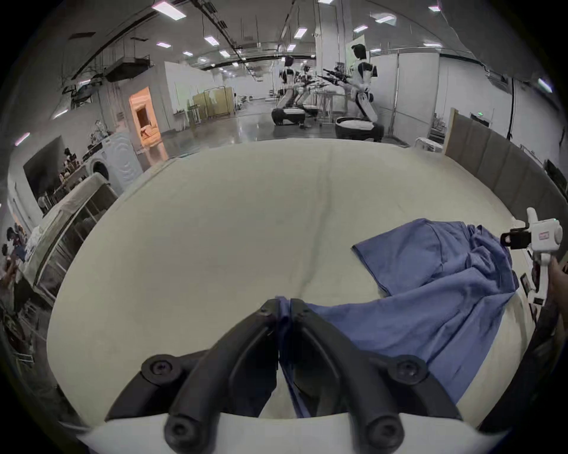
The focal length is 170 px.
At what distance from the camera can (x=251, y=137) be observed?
2.664m

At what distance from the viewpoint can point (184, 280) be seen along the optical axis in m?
0.246

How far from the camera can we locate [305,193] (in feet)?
1.330

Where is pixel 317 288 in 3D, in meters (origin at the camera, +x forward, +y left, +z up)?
(0.229, -0.048, -0.089)

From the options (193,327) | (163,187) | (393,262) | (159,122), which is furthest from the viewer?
(159,122)

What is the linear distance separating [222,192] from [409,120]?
3210 millimetres

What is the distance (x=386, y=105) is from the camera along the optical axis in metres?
2.329

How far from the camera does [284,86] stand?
8.523ft

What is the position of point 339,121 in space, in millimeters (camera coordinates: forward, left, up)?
(2074, -811, 1568)

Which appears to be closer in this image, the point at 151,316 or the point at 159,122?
the point at 151,316

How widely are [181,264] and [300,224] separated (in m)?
0.241

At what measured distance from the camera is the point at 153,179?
0.602 metres

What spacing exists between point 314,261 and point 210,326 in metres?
0.186

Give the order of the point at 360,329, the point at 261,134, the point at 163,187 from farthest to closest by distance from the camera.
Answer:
1. the point at 261,134
2. the point at 163,187
3. the point at 360,329

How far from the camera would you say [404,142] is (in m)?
2.226

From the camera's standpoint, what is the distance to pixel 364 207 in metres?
0.357

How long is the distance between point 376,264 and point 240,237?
24.7 centimetres

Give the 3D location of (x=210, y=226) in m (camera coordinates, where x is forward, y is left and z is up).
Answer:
(0.340, 0.160, 0.002)

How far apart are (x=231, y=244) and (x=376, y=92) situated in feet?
13.589

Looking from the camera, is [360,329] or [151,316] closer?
[360,329]

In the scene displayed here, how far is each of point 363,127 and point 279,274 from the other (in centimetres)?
242.1

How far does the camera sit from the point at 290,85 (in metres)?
2.511

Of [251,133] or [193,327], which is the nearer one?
[193,327]
